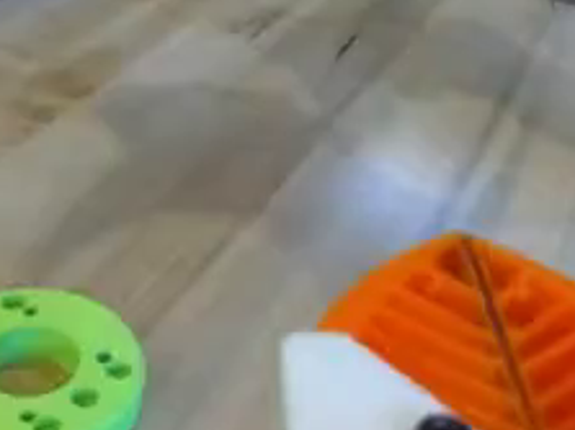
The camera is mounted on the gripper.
Operator: Give the depth of the spot at pixel [323, 112] relative to the camera.
Robot: Maybe 0.59 metres.
Operator: The spot at pixel [318, 310] and the spot at pixel [452, 315]: which of them is farther from the lens?
Robot: It would be the spot at pixel [318, 310].
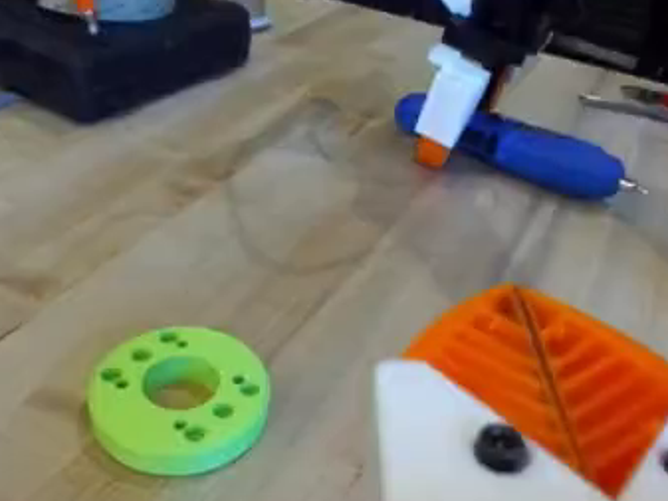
Operator: Give the depth of the spot at pixel [106, 464] relative to the camera.
Robot: Maybe 0.34 metres.
Operator: The spot at pixel [631, 181] and the spot at pixel [256, 458]: which of them is farther from the lens?
Robot: It would be the spot at pixel [631, 181].
